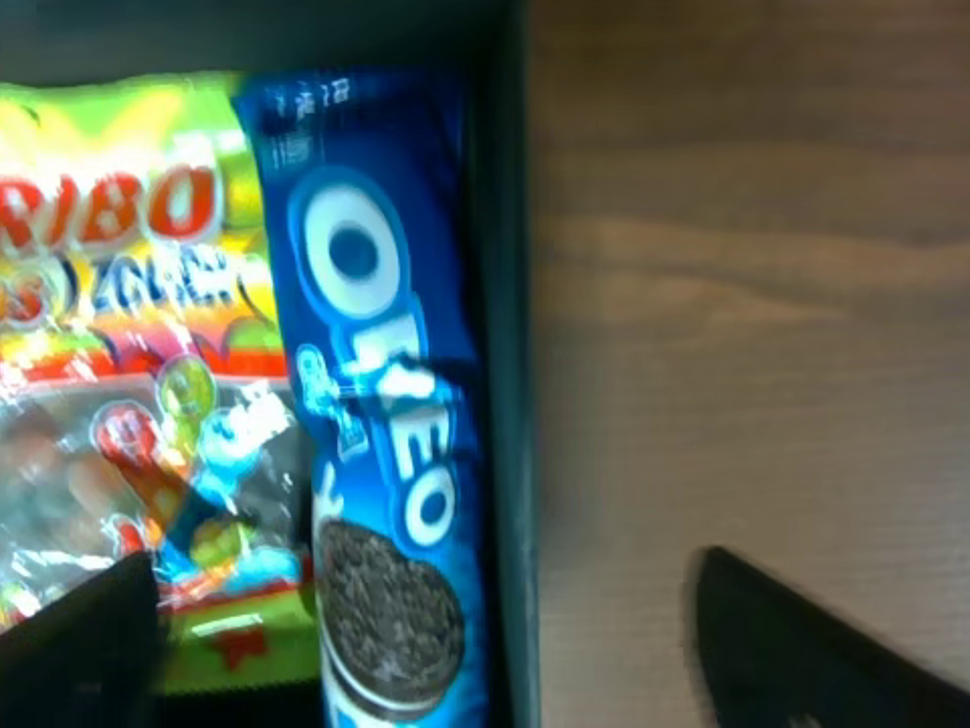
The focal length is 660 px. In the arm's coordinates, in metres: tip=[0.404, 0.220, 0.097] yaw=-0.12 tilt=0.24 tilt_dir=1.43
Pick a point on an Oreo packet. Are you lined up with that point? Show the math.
Oreo packet: pixel (374, 466)
Spot straight below the gripper: (417, 466)
Gap right in the image ≈ -0.010 m
Gap up in the image ≈ 0.000 m
Image right, in the arm's axes = (cos(yaw), sin(yaw)) = (cos(-0.12), sin(-0.12)) = (0.993, -0.120)
Image up, in the arm's axes = (-sin(yaw), cos(yaw)) = (0.120, 0.993)
Move = gap right · image right + gap up · image up = -0.010 · (0.993, -0.120) + 0.000 · (0.120, 0.993) = (-0.010, 0.001) m
Goal = tip + move = (0.404, 0.220) + (-0.010, 0.001) = (0.394, 0.221) m
Distance to move = √((-0.010)² + 0.001²) = 0.010 m
Lined up (within 0.02 m)? 0.010 < 0.02, so yes
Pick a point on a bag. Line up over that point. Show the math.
Bag: pixel (19, 365)
Spot straight below the gripper: (417, 466)
Gap right in the image ≈ -0.106 m
Gap up in the image ≈ 0.017 m
Image right, in the arm's axes = (cos(yaw), sin(yaw)) = (cos(-0.12), sin(-0.12)) = (0.993, -0.120)
Image up, in the arm's axes = (-sin(yaw), cos(yaw)) = (0.120, 0.993)
Move = gap right · image right + gap up · image up = -0.106 · (0.993, -0.120) + 0.017 · (0.120, 0.993) = (-0.103, 0.030) m
Goal = tip + move = (0.404, 0.220) + (-0.103, 0.030) = (0.301, 0.250) m
Distance to move = √((-0.103)² + 0.030²) = 0.107 m
Lined up before the move (within 0.02 m)? 0.107 ≥ 0.02, so no
